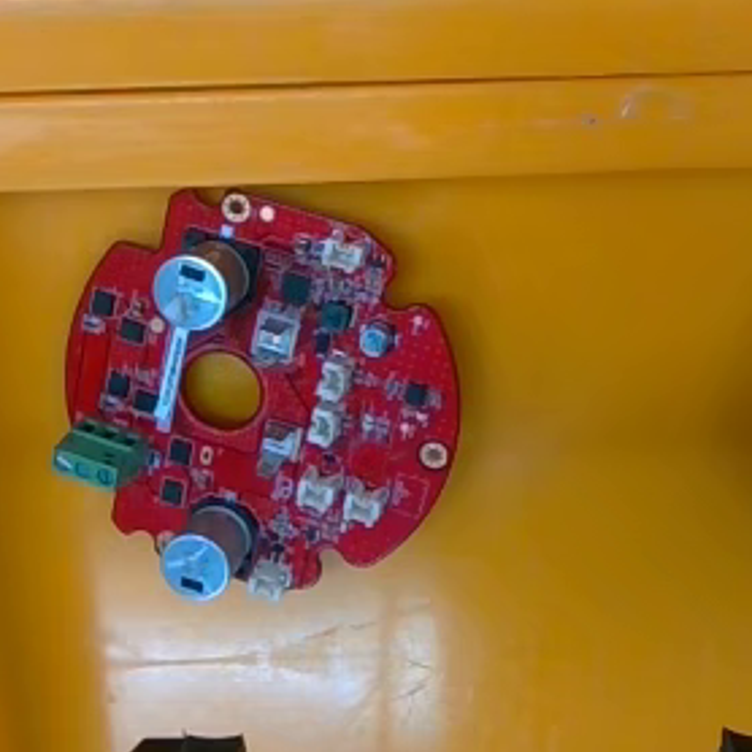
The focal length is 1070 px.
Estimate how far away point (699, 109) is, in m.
0.17
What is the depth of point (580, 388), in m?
0.25
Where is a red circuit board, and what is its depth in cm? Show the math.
Location: (117, 342)
Endpoints: (74, 326), (455, 449)
Size in pixels = √((455 − 74)² + (449 − 326)²) = 400 px
True size ≈ 9.1 cm
Depth = focal length × true size ÷ size in pixels = 1070 × 9.1 ÷ 400 = 24.3 cm
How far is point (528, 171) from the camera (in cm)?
16.9
